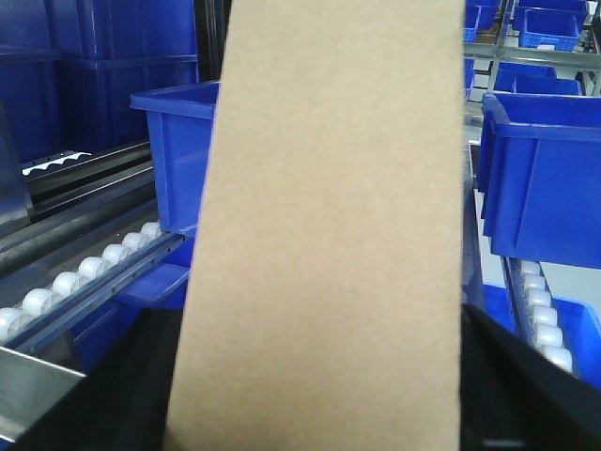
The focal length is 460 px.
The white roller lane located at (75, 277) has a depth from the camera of 19.1 inches.
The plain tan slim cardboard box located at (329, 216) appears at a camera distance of 3.4 inches.
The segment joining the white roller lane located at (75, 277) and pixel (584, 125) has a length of 30.6 inches.
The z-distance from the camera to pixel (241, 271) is 3.4 inches.
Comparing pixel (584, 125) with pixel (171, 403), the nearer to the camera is pixel (171, 403).
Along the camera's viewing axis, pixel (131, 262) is 21.6 inches out.
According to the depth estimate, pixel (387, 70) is 3.6 inches from the camera.
